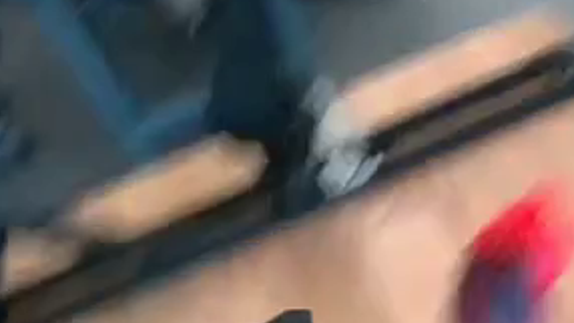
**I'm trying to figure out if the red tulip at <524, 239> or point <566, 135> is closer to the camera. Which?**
Should be the red tulip at <524, 239>.

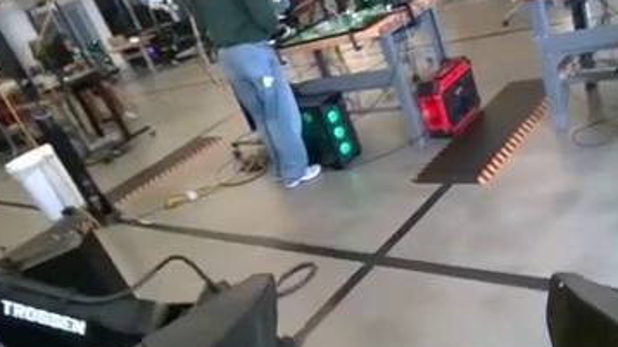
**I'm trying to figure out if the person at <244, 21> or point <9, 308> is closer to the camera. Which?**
Should be point <9, 308>.

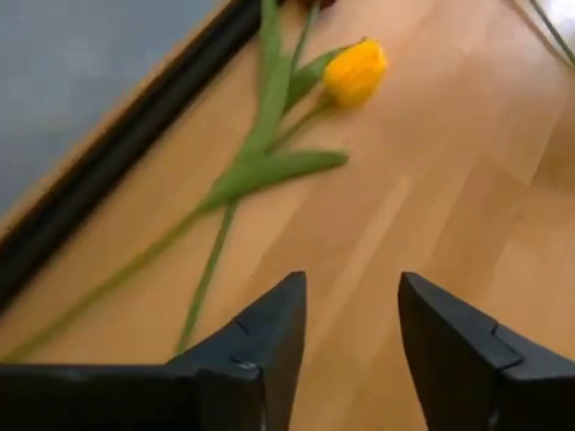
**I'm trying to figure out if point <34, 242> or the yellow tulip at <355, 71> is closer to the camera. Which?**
Should be point <34, 242>.

